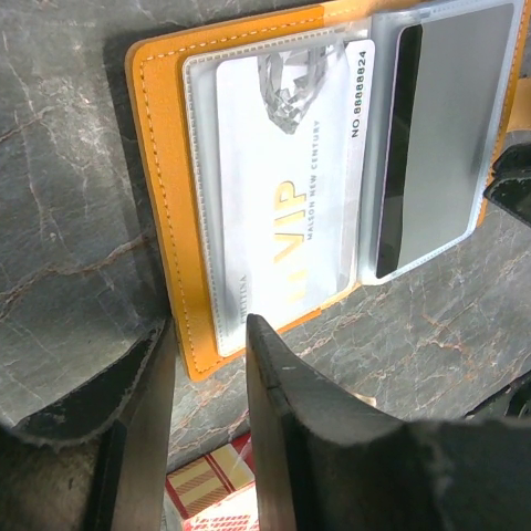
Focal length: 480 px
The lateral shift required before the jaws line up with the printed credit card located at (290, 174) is 0.9 inches to the right.
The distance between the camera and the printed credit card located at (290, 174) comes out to 5.4 inches.
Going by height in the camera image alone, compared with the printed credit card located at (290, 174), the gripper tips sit lower.
